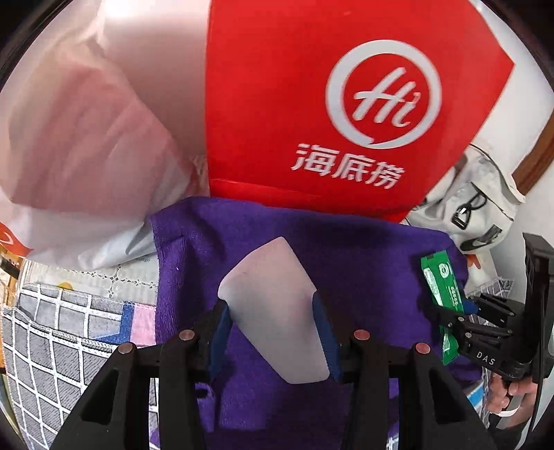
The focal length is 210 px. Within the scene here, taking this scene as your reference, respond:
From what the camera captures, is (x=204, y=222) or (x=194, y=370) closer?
(x=194, y=370)

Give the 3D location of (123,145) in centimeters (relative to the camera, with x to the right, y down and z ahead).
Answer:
(-9.1, -5.7, 9.5)

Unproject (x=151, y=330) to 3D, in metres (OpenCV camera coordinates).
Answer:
(-0.102, 0.074, 0.144)

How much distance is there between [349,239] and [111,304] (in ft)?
0.78

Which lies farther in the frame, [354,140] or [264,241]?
[264,241]

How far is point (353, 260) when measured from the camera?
211mm

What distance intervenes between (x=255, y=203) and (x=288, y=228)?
0.04 m

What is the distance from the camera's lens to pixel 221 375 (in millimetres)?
137

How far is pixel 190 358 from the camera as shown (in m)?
0.07

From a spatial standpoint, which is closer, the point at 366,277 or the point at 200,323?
the point at 200,323

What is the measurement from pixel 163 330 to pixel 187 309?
0.081ft

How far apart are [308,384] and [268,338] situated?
7.6cm

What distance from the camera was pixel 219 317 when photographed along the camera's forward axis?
0.293 ft

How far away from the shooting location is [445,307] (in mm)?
157

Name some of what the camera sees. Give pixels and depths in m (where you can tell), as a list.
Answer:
- red paper bag (329,103): 0.106 m
- grey checked cloth (62,332)
- white plastic bag (80,148)
- green sachet (441,283): 0.176 m
- purple towel (346,249): 0.211 m
- white sponge block (277,305): 0.109 m

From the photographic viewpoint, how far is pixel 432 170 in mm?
149

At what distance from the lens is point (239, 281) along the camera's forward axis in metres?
0.10

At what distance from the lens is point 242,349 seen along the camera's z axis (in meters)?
0.15
